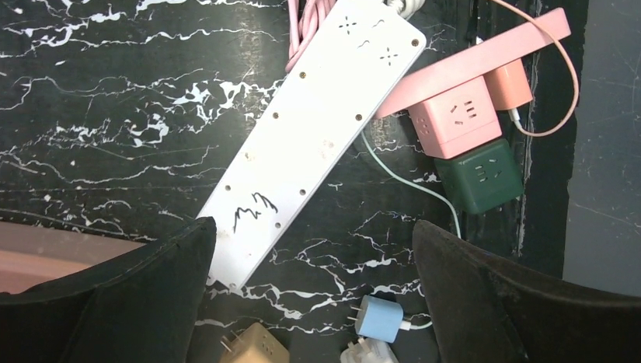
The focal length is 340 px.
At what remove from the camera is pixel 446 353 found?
0.367ft

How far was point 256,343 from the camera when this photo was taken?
13.78 inches

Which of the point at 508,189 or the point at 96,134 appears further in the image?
the point at 96,134

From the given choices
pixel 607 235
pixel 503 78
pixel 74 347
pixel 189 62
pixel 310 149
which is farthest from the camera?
pixel 607 235

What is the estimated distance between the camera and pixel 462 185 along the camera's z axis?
12.24 inches

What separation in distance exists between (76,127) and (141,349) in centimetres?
35.0

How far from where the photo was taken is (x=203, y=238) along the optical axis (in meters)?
0.135

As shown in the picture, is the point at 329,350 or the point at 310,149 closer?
the point at 310,149

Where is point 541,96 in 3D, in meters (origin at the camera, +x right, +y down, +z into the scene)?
(0.242, -0.093, 0.368)

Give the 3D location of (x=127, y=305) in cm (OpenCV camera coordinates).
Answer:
(-4.8, 3.1, 8.2)

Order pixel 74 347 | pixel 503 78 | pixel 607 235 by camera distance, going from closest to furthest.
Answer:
pixel 74 347 < pixel 503 78 < pixel 607 235

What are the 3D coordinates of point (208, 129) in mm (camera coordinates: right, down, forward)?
(-119, -55, 357)

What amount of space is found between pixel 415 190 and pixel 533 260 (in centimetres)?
16.9

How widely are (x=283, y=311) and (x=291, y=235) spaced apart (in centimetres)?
9.3

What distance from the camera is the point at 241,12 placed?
0.342m

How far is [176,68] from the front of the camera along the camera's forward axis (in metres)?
0.346

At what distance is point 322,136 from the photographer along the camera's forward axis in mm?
294

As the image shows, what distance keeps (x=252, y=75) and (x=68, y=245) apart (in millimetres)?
239

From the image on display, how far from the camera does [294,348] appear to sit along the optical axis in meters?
0.399

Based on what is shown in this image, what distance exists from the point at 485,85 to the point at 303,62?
0.546 feet

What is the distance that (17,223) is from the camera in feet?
1.182

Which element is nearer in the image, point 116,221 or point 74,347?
point 74,347

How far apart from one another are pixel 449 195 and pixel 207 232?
28.1 centimetres
